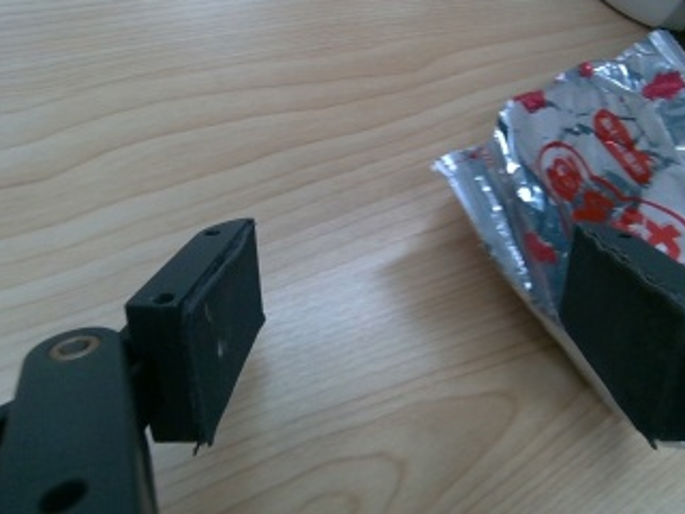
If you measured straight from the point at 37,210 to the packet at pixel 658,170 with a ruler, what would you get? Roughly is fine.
8 inches or so.
